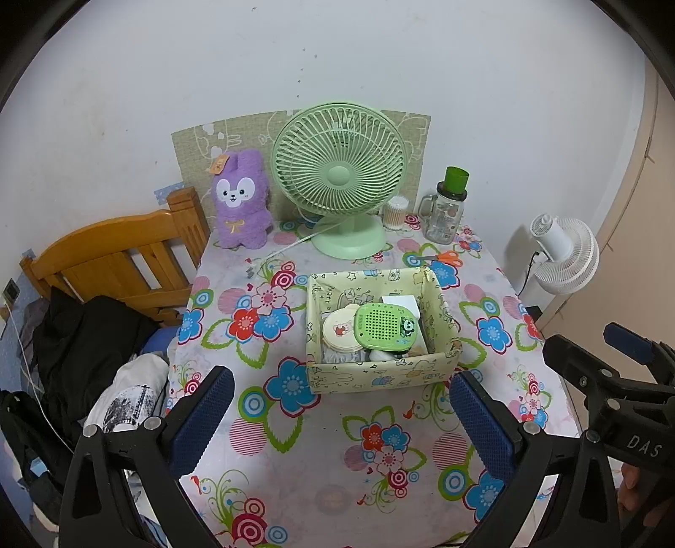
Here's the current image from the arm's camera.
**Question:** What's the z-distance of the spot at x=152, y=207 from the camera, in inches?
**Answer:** 20.9 inches

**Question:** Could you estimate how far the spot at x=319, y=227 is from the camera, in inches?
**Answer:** 23.5 inches

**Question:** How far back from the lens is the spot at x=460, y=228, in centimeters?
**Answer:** 64.9 centimeters

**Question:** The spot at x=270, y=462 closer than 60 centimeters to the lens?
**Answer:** yes

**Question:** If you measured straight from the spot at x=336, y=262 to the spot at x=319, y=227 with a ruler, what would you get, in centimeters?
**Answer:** 11.1 centimeters

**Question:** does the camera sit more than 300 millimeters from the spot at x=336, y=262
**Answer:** yes

